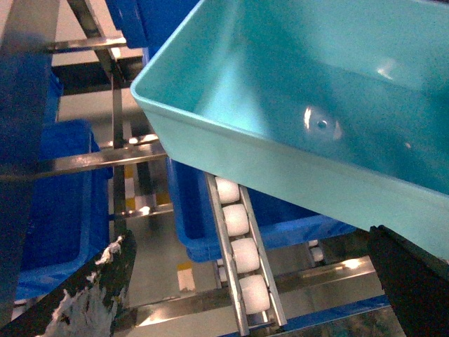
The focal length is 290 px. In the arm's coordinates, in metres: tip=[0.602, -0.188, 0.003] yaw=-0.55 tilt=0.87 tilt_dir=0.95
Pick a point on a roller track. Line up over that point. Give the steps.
Roller track: pixel (242, 260)
Spot straight below the gripper: (228, 257)
Gap right in the image ≈ 0.012 m
Gap up in the image ≈ -0.003 m
Image right, in the arm's axes = (cos(yaw), sin(yaw)) = (cos(-0.55), sin(-0.55)) = (0.853, -0.523)
Image up, in the arm's axes = (-sin(yaw), cos(yaw)) = (0.523, 0.853)
Move = gap right · image right + gap up · image up = 0.012 · (0.853, -0.523) + (-0.003) · (0.523, 0.853) = (0.009, -0.009) m
Target = tip + move = (0.602, -0.188) + (0.009, -0.009) = (0.611, -0.197) m
Distance to move = √(0.009² + (-0.009)²) = 0.013 m
Lined up to begin with (within 0.02 m)? 0.013 < 0.02, so yes
